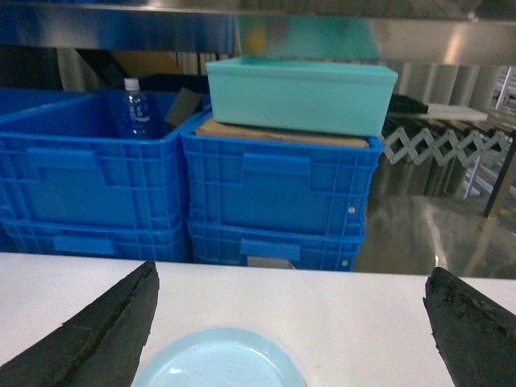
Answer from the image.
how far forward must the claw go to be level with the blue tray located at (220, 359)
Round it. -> It's 16 cm.
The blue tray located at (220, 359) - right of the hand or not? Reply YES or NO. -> NO
